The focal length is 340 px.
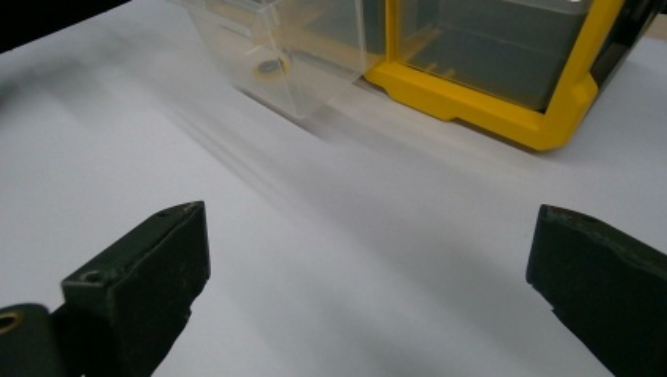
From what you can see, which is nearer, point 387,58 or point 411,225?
point 411,225

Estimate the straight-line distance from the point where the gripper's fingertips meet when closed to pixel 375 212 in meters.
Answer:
0.100

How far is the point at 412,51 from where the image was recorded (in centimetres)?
25.2

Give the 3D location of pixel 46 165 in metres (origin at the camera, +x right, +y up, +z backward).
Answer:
(-0.243, 0.019, -0.287)

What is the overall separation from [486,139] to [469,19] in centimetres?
7.9

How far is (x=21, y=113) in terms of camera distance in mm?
346

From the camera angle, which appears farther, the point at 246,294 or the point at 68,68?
the point at 68,68

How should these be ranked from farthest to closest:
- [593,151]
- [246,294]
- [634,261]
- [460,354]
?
[593,151] > [246,294] > [460,354] > [634,261]

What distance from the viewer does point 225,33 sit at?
0.772 ft

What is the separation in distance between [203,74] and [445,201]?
27.1 centimetres

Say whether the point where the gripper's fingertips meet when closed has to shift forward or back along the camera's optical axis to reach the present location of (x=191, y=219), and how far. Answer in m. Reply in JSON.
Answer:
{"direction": "back", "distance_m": 0.031}

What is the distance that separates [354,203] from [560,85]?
0.131 meters

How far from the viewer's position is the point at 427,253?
0.190m

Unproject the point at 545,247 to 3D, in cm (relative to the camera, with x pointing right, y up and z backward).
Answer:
(4.9, -1.4, -7.9)

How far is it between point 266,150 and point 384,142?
0.290 ft

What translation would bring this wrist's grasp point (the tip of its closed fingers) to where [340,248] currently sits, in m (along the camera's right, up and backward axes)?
(-0.004, -0.029, -0.086)

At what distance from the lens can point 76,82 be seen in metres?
0.373

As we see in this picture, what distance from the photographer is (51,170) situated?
282 millimetres

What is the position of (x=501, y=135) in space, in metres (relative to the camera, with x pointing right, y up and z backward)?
(0.117, 0.036, -0.237)

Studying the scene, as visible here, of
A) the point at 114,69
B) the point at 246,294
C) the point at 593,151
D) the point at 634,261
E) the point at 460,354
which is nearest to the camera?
the point at 634,261

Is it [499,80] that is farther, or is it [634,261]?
[499,80]

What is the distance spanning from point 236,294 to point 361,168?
0.112 m

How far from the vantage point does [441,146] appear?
238 mm

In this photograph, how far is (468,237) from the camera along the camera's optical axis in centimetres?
19.2

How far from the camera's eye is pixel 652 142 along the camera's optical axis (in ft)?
0.710

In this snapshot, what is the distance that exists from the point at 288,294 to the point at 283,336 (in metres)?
0.022

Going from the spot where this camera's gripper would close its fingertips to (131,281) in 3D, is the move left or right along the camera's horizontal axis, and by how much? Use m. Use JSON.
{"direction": "left", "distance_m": 0.045}
